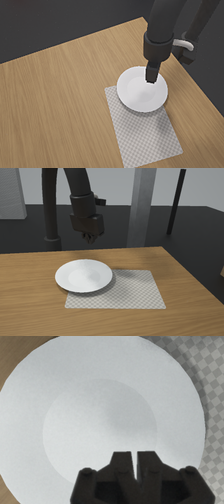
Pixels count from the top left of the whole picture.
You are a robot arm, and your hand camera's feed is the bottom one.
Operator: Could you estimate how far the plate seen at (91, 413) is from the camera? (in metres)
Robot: About 0.271 metres.
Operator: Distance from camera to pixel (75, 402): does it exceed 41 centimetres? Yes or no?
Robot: No.
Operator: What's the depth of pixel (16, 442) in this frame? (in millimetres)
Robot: About 262 millimetres.
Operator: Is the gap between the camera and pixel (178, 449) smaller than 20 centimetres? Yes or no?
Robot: No.
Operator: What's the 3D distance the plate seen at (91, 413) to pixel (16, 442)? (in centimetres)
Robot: About 8.4 centimetres.
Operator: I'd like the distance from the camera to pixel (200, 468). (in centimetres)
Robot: About 29.7 centimetres.
